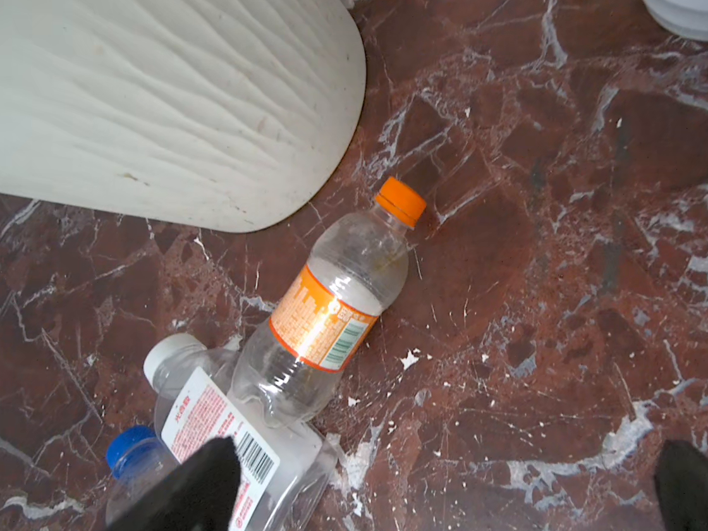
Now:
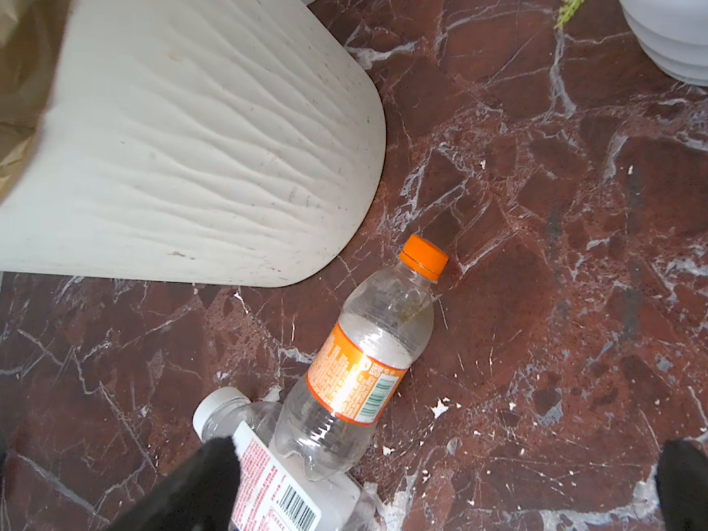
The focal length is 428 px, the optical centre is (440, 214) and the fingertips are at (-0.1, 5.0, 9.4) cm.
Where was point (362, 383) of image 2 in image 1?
[330, 327]
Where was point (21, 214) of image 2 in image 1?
out of view
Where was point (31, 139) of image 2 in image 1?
out of view
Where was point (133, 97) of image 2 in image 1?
out of view
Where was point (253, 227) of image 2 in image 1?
[217, 156]
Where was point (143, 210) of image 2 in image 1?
[88, 116]
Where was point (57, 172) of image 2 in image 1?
out of view
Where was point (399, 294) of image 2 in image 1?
[372, 242]
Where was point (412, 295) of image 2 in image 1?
[386, 243]
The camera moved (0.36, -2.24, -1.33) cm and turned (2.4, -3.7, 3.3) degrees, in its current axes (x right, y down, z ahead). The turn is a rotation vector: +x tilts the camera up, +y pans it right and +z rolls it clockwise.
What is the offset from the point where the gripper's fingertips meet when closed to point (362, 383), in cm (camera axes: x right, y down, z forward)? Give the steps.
Match in image 1: (330, 327)
Lens distortion: small, but non-square pixels can throw off triangulation
Depth by eye ~ 26.4 cm
Right of the camera ~ -4.8 cm
Down from the camera ~ 9.7 cm
Offset = (right, down, depth) - fingertips = (-4.8, 9.7, 26.4) - (-0.1, 5.0, 9.4) = (-4.7, 4.7, 17.0) cm
If I closed now, would that point be between the fingertips? no
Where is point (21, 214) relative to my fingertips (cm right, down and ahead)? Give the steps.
Match in image 1: out of view, so can't triangulate
Depth by eye ~ 18.0 cm
Right of the camera = (x - centre x) * depth / focal length = (21 - 440) * 18.0 / 428 = -17.6 cm
Down from the camera = (y - centre y) * depth / focal length = (214 - 214) * 18.0 / 428 = 0.0 cm
Offset = (right, down, depth) - fingertips = (-17.6, 0.0, 18.0) - (-0.1, 5.0, 9.4) = (-17.5, -5.0, 8.6) cm
If I closed now, would that point be between the fingertips? no
